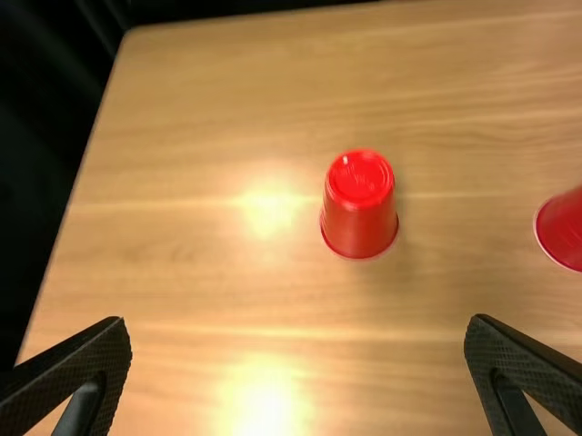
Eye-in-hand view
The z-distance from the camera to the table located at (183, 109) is 0.55 m.
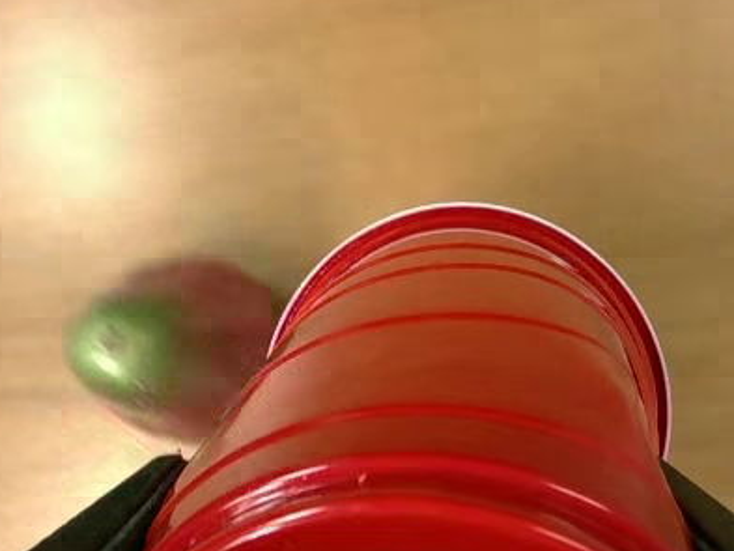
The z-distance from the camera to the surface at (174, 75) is 0.29 m.
